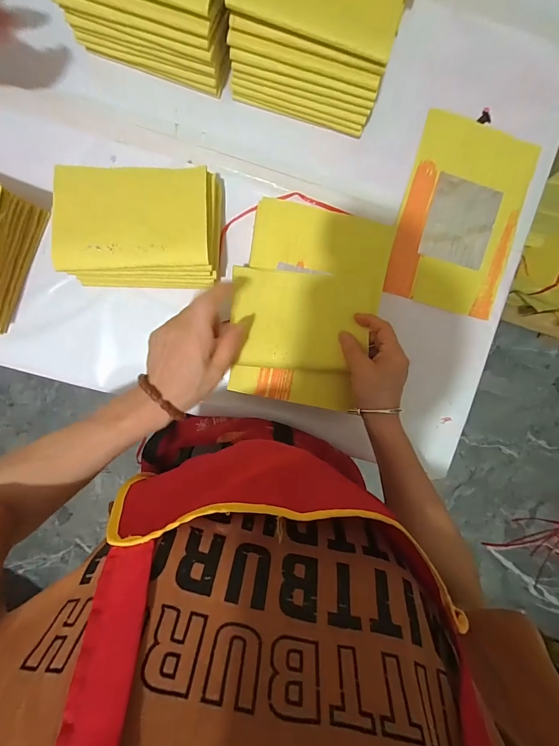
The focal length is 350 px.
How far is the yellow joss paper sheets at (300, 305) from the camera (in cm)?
40.6
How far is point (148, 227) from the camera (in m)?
0.35
